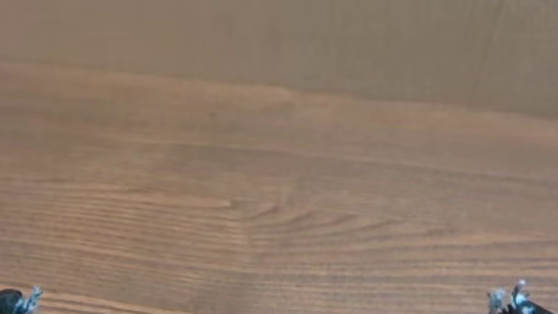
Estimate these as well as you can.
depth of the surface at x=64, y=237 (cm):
36
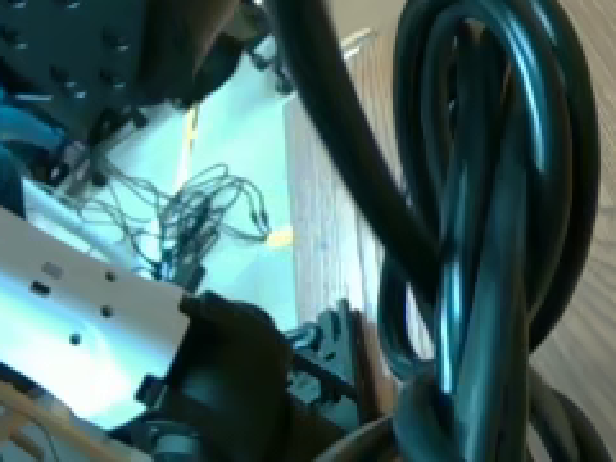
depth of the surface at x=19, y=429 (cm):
268
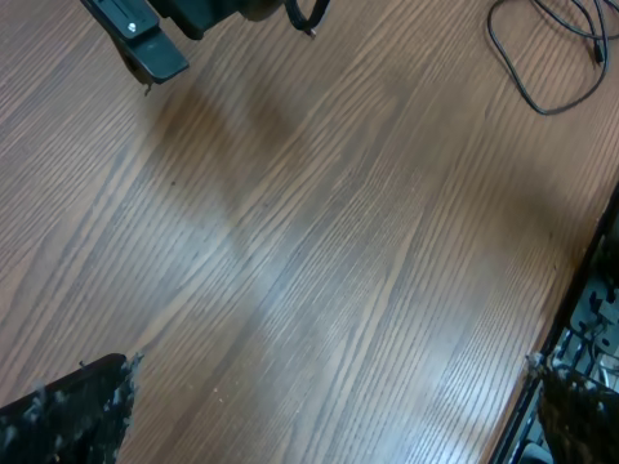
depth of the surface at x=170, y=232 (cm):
41
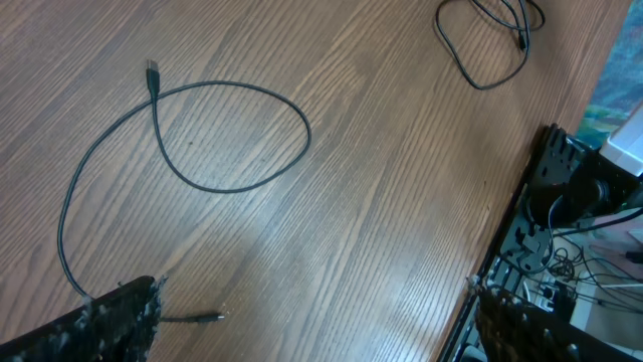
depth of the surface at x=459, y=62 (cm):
52
